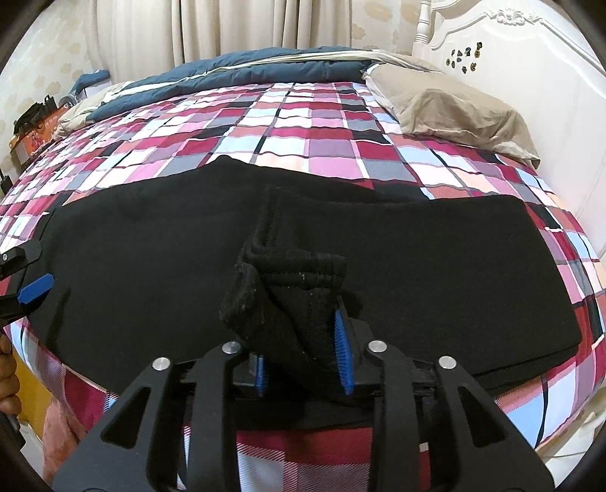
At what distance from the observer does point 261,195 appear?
0.19m

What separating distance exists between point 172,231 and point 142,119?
602 millimetres

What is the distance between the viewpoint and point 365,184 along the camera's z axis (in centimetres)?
24.2

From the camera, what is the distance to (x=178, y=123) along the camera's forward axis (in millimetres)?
413

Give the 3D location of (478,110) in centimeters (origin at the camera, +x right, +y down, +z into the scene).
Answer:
(35.8, -27.3, 31.3)

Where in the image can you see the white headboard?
[549, 76]

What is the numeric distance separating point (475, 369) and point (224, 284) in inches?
6.92

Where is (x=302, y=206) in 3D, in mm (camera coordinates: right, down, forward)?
(-1, -28, 174)

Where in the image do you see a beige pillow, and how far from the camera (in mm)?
(455, 110), 325 mm

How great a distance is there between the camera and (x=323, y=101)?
50.2 centimetres

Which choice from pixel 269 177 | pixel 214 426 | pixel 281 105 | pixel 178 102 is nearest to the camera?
pixel 214 426

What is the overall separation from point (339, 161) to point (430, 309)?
213mm

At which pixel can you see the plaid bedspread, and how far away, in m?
[303, 125], 0.381 m

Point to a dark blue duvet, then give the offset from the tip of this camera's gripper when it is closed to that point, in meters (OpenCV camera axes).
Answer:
(246, 72), offset (-0.205, -0.650, 0.519)

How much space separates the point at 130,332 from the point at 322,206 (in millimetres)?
170

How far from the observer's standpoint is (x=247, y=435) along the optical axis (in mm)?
93

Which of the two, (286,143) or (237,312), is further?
(286,143)

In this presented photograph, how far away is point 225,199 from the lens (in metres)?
0.20

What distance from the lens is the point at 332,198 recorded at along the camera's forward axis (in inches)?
7.38

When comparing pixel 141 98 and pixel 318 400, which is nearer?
pixel 318 400

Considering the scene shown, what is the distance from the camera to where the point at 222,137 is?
337 mm
